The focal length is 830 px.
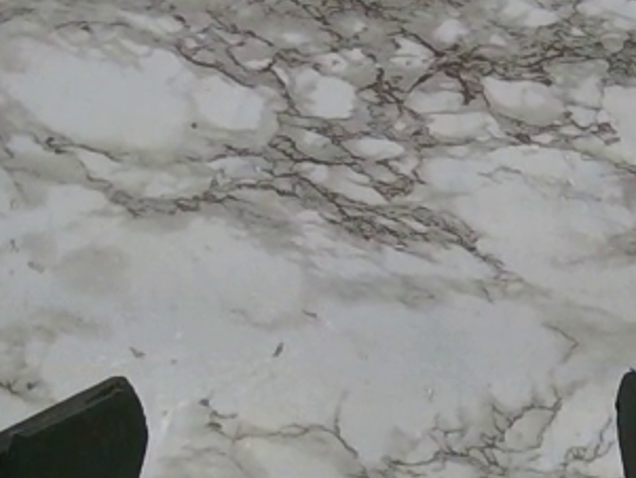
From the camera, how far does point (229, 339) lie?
13.39 inches

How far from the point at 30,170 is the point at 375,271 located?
14.8 centimetres

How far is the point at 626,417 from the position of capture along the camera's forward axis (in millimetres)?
140

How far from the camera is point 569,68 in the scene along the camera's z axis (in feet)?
1.285

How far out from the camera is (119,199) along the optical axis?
357 millimetres

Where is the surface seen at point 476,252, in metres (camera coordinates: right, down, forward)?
(0.070, 0.006, 0.358)

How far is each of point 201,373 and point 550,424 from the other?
5.71 inches

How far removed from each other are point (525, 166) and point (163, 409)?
189 millimetres

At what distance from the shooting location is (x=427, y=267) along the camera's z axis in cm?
35.5

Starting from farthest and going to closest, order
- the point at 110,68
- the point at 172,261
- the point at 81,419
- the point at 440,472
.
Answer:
the point at 110,68 > the point at 172,261 > the point at 440,472 > the point at 81,419

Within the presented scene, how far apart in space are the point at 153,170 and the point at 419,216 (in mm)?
115

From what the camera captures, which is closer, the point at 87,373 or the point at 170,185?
the point at 87,373

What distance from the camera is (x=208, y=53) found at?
1.253ft

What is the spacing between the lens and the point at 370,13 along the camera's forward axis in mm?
394

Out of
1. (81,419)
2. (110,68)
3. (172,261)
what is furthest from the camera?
(110,68)

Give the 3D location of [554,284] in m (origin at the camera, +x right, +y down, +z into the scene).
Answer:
(0.104, 0.020, 0.356)

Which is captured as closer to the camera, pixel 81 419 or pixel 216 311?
pixel 81 419

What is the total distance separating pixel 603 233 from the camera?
0.365 meters

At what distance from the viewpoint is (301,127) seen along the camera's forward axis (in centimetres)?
37.3

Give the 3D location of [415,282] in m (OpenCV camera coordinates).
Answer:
(0.042, 0.019, 0.352)

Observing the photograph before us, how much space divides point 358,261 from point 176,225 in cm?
7.7

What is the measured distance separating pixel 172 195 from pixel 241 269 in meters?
0.043

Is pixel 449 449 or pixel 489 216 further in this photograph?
pixel 489 216
